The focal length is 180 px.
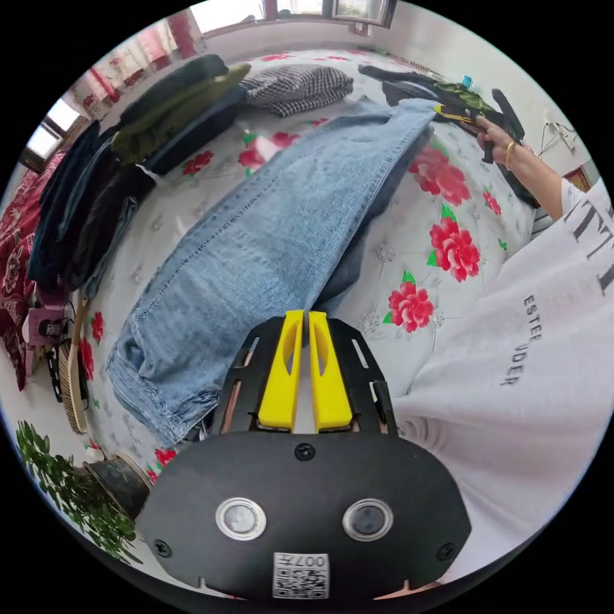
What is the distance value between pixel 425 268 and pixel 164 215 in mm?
580

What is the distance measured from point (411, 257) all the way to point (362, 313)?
6.54 inches

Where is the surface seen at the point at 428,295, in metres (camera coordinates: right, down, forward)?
(0.253, -0.034, 0.329)

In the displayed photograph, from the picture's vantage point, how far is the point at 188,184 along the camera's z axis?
291mm

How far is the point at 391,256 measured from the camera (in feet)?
1.09

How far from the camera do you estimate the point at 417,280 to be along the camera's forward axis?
1.086ft

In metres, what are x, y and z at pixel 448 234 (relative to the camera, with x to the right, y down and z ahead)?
(0.341, -0.188, 0.335)

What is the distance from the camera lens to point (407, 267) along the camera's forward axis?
1.090 feet

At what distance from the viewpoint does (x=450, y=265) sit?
33.2 centimetres

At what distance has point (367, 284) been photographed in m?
0.33

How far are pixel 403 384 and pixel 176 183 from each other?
682mm

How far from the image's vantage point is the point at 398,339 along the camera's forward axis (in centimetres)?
32.4

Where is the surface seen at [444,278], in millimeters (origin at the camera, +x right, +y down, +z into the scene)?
(302, -74, 330)

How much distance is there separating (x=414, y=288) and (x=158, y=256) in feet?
1.73

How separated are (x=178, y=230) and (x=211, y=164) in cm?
18.3

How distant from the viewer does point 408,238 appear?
1.099 feet

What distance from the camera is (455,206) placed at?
33.8 centimetres

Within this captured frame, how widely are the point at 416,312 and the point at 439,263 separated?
0.13 m
